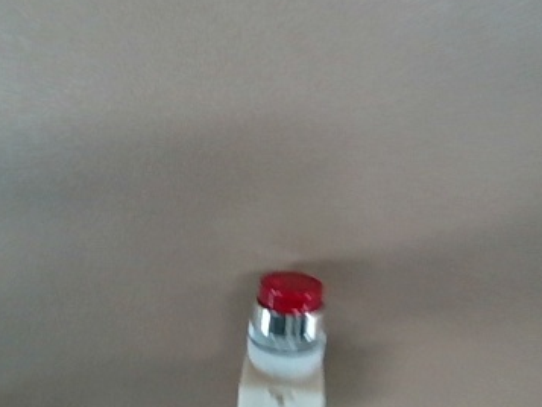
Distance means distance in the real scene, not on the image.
Could you work out the distance between point (103, 9) and point (155, 321)? Answer: That's roughly 120 mm.
Could you estimate how far point (418, 193) is from the camera? Answer: It's roughly 221 mm from the lens.
Which of point (392, 384) and point (103, 9) is at the greater distance from the camera? Answer: It's point (392, 384).
Calculate the distance from point (418, 193) to point (386, 120). Answer: About 30 mm.
Please tell me the depth of point (17, 231) as seen from the camera. Answer: About 232 mm.
depth of point (474, 207) Answer: About 221 mm.
Camera-to-point (386, 120) range? Answer: Roughly 215 mm from the viewpoint.
